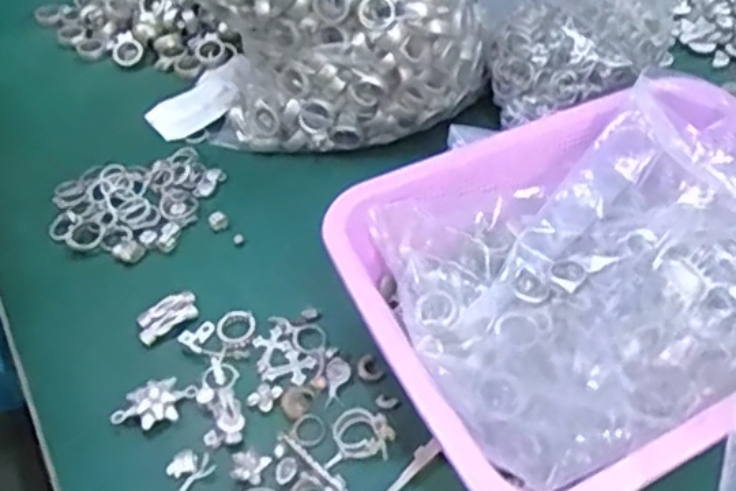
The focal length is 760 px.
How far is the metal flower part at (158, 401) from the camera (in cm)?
42.8
